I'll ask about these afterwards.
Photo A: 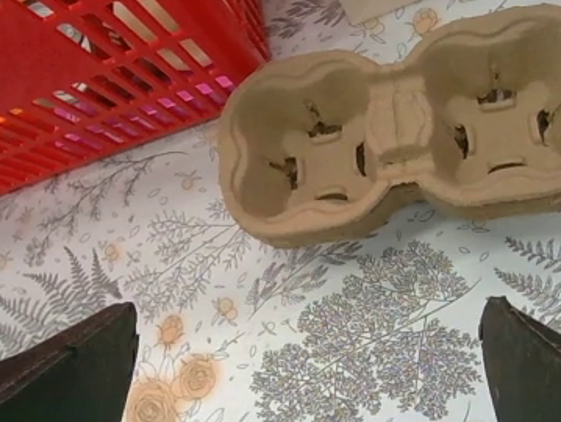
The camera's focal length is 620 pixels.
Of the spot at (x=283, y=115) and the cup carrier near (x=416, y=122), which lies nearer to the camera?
The cup carrier near (x=416, y=122).
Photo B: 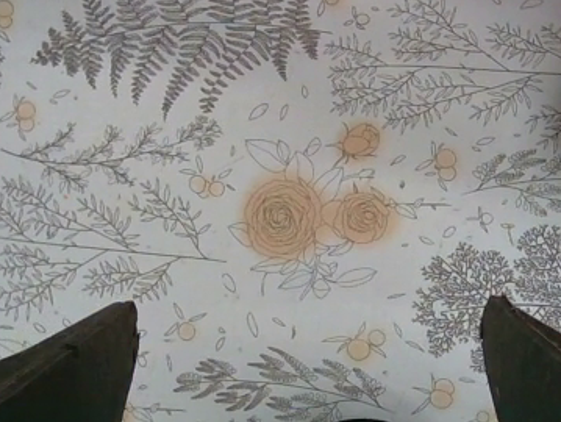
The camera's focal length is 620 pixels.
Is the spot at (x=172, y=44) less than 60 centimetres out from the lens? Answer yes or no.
Yes.
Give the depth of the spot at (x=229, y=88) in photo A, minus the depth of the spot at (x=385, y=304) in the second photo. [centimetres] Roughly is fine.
11 centimetres.
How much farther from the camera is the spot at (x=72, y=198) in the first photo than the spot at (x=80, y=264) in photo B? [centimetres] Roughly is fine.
16 centimetres.
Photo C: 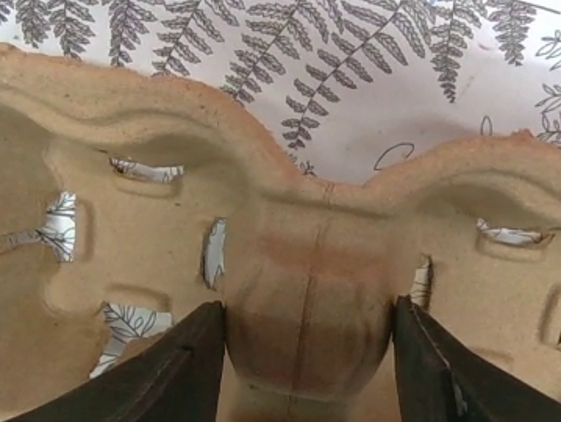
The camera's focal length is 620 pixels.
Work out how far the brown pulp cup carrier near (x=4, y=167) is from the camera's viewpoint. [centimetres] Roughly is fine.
17 centimetres.
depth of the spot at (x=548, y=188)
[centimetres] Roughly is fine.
13 centimetres.
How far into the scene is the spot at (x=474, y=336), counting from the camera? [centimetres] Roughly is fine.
17 centimetres.
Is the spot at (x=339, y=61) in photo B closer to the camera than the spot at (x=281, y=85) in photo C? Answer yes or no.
No.
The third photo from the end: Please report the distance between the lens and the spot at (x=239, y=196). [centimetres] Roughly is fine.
36 centimetres.
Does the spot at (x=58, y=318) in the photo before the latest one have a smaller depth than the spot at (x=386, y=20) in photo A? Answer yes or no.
Yes.
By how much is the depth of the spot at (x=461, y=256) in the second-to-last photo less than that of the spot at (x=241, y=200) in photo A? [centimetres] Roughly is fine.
5 centimetres.
